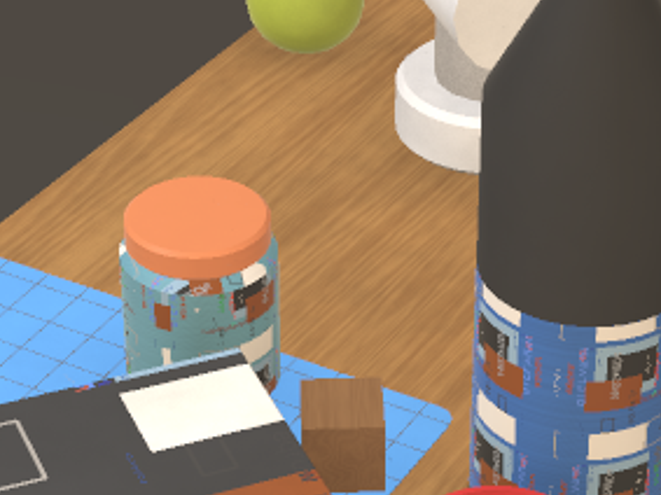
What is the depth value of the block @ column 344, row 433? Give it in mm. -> I'd say 1154 millimeters.
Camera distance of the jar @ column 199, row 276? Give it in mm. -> The jar @ column 199, row 276 sits about 1168 millimeters away.
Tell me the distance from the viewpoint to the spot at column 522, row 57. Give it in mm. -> 986 millimeters, roughly.
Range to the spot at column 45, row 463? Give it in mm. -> I'd estimate 1098 millimeters.
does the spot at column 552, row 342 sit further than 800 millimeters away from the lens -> yes
